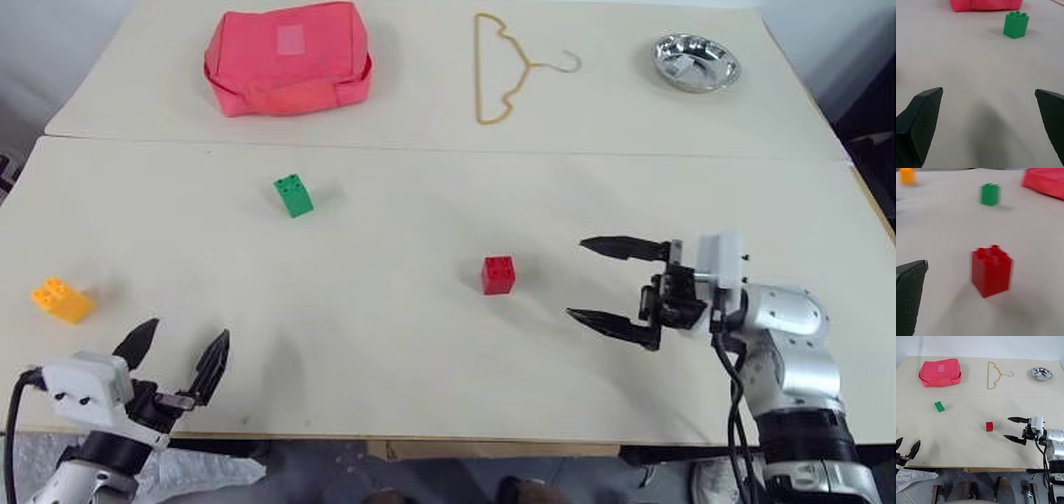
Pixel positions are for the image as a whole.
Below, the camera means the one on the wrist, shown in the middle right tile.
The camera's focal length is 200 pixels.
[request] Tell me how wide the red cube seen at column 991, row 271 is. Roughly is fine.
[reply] 4cm
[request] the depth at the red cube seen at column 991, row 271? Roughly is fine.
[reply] 19cm
